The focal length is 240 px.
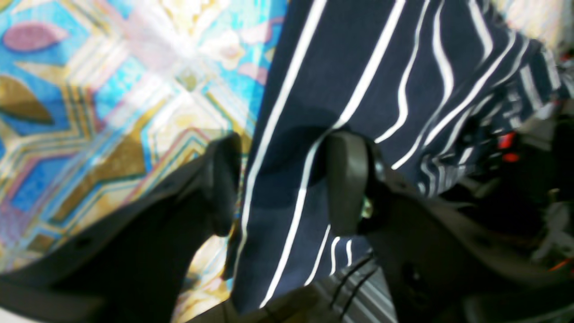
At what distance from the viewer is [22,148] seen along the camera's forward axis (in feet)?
0.218

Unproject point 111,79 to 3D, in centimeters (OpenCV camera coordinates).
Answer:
(-5.3, -2.5, 7.1)

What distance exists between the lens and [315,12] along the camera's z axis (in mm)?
99

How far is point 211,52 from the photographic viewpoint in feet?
0.275

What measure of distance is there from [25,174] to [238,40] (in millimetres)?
77

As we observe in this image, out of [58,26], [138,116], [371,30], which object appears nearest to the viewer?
[58,26]

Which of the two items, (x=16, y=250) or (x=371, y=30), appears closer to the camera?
(x=16, y=250)

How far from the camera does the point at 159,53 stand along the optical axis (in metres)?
0.075

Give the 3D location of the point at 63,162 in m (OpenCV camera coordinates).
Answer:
(-0.070, 0.000, 0.074)

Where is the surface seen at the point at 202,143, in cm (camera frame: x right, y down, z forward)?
(-3.5, -0.8, 9.7)

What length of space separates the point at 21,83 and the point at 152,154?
0.123ft

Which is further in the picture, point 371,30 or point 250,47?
point 371,30

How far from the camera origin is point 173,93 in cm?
8.3

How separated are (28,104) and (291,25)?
0.086 m

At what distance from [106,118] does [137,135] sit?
10mm

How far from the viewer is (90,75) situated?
68mm

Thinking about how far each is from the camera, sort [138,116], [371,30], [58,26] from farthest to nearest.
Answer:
[371,30], [138,116], [58,26]

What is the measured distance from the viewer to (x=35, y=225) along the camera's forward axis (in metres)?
0.077

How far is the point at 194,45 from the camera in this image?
79mm

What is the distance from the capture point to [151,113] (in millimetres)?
82

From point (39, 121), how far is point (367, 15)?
0.429 feet

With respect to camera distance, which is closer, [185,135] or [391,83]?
[185,135]

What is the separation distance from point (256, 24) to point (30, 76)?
0.067 meters
